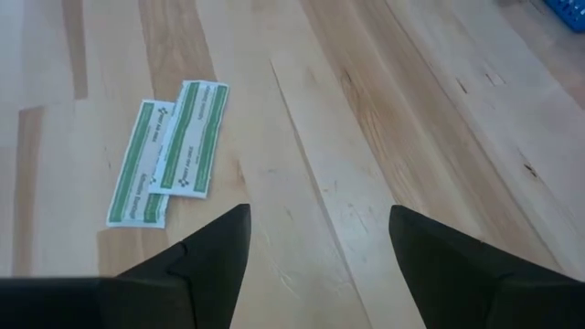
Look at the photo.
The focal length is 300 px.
In the image, the sideways direction toward the green-striped white packet at pixel (181,177) for the gripper is left.
the location of the pale-green strip at pixel (139,138) relative to the green-striped white packet at pixel (181,177), in camera left/right, up/down, forward/back: 3.2 cm left, 2.6 cm up and 1.0 cm forward
